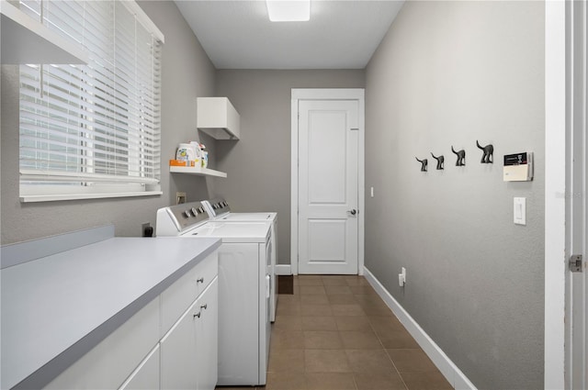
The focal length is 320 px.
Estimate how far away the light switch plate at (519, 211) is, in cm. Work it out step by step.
Opposite edges: (519, 197), (519, 225)
Physical size ≈ 11.3 cm
Size in the image = 225 - 197 = 28 px
Distance from the camera = focal length · physical size / size in the image = 320 · 11.3 / 28 = 129.1 cm
